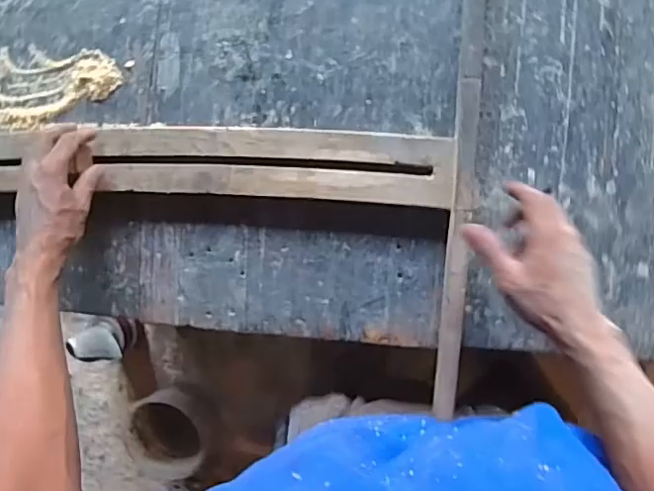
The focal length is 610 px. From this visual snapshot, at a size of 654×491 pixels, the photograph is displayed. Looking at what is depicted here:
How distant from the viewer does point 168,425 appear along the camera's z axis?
1.349 meters

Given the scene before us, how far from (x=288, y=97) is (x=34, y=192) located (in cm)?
27.1

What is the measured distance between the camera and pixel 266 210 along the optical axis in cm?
62.7

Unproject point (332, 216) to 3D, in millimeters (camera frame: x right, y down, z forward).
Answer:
(6, -29, 625)

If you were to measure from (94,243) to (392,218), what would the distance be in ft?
1.103

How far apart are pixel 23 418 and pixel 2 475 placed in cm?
4.9

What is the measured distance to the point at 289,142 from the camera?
606 millimetres

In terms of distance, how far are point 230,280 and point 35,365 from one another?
0.247m

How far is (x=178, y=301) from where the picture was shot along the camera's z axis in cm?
65.2

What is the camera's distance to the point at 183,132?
2.024 feet

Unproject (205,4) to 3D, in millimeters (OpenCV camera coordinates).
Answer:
(-136, -263, 616)

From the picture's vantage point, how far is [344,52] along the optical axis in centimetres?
60.8

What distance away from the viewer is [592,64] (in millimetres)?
583

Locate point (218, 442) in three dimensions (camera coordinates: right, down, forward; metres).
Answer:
(-0.269, 0.466, 1.389)

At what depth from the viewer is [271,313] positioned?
64.5 cm

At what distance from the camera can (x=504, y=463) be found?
12.54 inches
